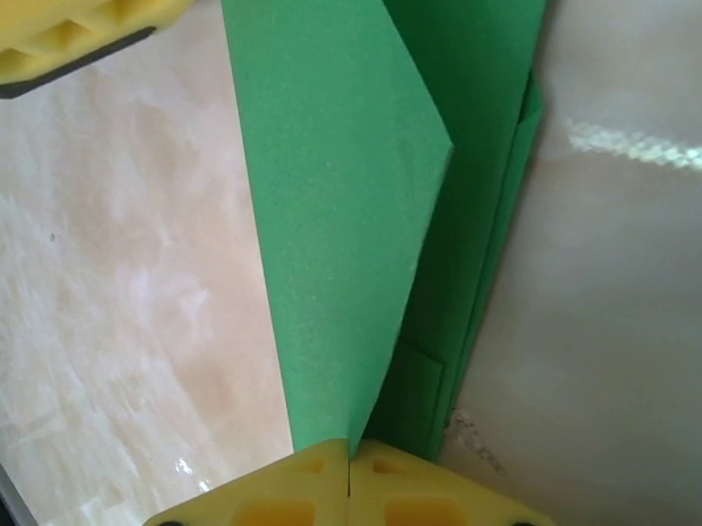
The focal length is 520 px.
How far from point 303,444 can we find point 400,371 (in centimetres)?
3.2

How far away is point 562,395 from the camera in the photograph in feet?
0.243

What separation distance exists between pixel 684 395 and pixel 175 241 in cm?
11.7

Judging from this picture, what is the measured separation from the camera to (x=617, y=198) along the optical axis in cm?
6.6

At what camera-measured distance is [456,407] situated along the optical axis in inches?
3.40

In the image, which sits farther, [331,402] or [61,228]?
[61,228]

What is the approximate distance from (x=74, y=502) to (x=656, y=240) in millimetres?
256

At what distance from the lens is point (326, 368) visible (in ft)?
0.324

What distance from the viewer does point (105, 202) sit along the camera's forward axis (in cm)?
16.2

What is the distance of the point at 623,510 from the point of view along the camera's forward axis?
71 millimetres

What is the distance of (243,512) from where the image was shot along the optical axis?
68mm

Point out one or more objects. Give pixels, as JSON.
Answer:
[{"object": "layered paper", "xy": [335, 184]}]

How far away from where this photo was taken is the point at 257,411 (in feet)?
0.409

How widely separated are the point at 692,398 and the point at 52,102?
0.647ft

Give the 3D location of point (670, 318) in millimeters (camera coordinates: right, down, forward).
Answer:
(39, 7, 64)

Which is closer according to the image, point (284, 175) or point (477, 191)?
point (477, 191)

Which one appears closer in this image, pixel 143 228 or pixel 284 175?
pixel 284 175

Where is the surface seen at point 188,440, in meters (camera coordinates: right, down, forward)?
(-0.047, 0.052, 0.150)
